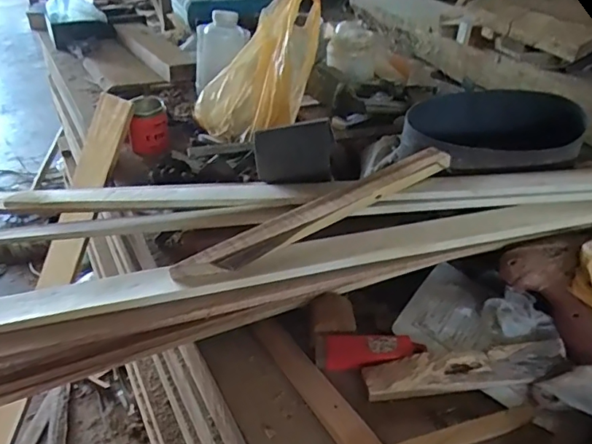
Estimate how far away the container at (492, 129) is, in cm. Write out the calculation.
Edge pixels: (402, 129), (586, 129)
True size ~ 26.5 cm
Size in pixels = 586 - 402 = 184 px
Focal length ~ 510 px
Depth = focal length * true size / size in pixels = 510 * 26.5 / 184 = 73.5 cm
